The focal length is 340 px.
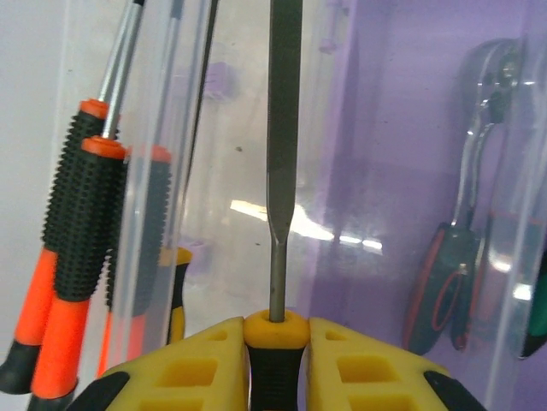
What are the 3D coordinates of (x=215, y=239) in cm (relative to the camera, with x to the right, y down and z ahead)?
(-3.7, 1.9, 21.6)

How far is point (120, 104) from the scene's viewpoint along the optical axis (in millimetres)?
92

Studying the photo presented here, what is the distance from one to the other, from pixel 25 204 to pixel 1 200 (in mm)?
33

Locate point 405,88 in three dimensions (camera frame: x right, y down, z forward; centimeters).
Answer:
(6.9, -6.3, 17.4)

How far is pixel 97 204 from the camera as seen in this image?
0.288ft

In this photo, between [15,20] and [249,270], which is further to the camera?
[15,20]

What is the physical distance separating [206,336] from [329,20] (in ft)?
0.595

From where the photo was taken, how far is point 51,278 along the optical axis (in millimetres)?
102

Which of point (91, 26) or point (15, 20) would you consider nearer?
point (91, 26)

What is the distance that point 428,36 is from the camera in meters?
0.169

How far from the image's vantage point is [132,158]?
8.5cm

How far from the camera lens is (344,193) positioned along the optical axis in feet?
0.611

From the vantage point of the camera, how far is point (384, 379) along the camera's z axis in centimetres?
6.8

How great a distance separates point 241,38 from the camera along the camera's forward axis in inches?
8.18

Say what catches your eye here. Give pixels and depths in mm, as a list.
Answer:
- orange drivers (73,223): 90 mm
- file (283,128): 76 mm

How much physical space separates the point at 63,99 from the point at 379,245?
0.267m

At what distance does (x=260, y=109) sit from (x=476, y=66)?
4.53 inches

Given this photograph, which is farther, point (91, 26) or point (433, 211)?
point (91, 26)
